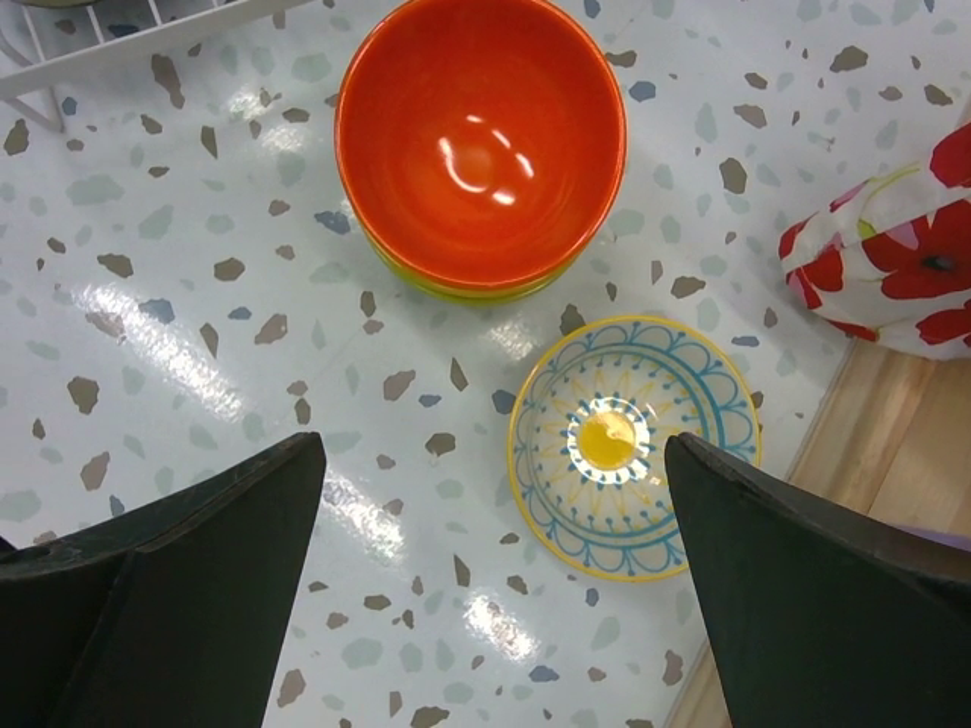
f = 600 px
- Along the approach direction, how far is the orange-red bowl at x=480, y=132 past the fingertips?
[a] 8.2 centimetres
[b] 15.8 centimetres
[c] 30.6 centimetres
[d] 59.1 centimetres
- b
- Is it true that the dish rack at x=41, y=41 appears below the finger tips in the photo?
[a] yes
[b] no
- b
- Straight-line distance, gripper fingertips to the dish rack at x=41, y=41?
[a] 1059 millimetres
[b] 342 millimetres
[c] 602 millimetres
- b
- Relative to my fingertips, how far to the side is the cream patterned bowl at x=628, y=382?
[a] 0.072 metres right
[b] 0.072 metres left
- a
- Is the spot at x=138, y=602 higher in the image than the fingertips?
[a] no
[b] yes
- a
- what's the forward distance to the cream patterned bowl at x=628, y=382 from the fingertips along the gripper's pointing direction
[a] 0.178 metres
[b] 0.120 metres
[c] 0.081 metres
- b
